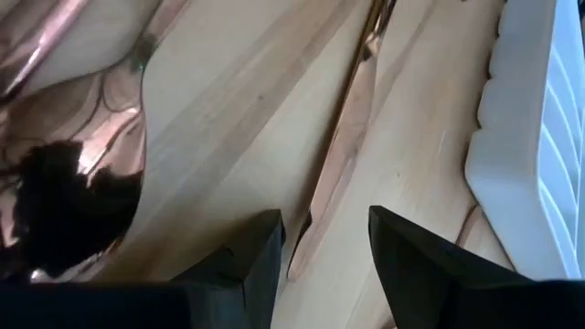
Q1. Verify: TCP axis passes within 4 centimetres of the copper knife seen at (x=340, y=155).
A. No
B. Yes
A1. B. Yes

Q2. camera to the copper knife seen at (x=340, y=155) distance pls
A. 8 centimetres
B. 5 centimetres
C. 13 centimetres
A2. C. 13 centimetres

